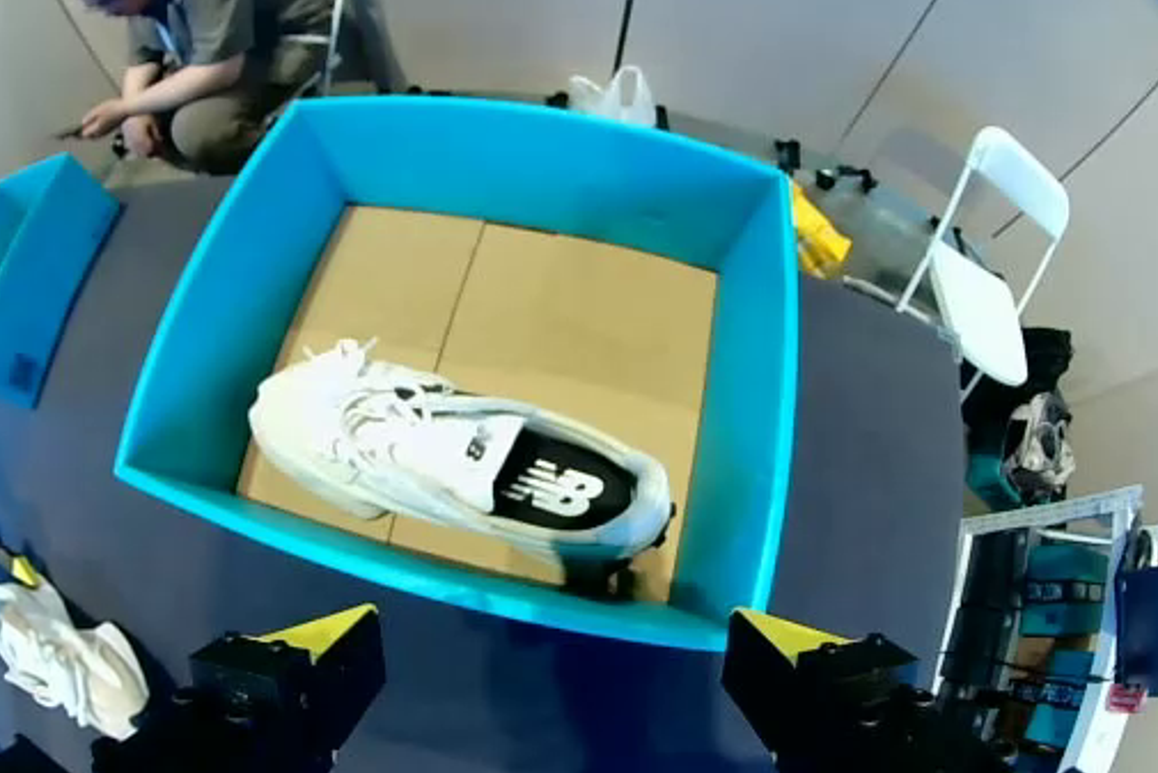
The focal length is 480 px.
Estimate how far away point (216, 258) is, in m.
0.25
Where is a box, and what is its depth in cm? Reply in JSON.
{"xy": [663, 196], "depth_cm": 32.2}
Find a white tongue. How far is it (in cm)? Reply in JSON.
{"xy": [459, 450], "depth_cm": 24.2}
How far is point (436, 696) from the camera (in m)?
0.32
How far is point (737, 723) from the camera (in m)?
0.32
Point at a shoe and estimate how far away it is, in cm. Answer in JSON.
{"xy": [377, 436], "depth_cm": 26.0}
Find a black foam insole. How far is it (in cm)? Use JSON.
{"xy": [556, 485], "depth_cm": 30.6}
